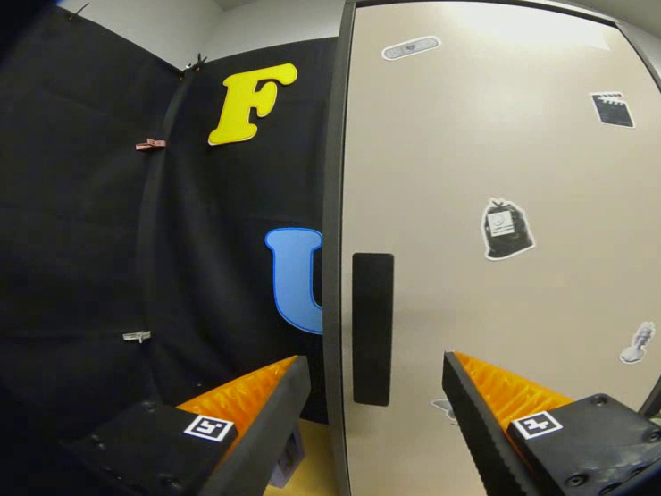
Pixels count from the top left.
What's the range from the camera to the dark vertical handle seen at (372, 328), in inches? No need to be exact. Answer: Approximately 10 inches.
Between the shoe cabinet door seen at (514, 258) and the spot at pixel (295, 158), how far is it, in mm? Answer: Approximately 677 millimeters.
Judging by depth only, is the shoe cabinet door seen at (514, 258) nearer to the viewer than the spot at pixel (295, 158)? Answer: Yep.
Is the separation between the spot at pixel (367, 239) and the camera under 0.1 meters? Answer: Nope.
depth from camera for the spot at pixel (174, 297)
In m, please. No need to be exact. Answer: Approximately 0.80 meters.
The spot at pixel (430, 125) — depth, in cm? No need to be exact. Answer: Approximately 22 centimeters.
